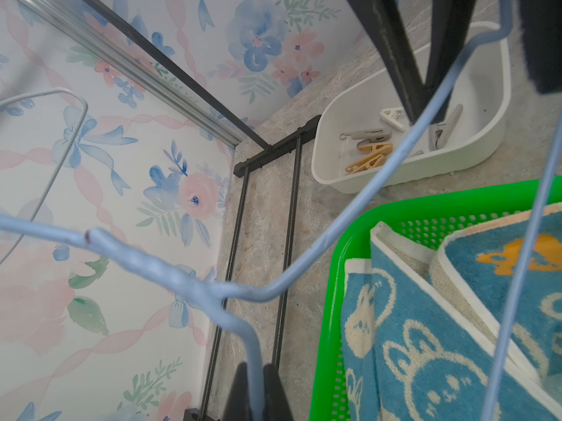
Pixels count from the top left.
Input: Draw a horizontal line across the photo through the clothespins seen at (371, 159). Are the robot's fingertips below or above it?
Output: Below.
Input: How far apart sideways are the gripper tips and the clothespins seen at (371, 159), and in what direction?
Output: 6.9 inches right.
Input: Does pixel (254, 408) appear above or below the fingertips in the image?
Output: Below.
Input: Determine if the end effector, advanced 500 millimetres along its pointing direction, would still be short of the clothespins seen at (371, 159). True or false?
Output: false
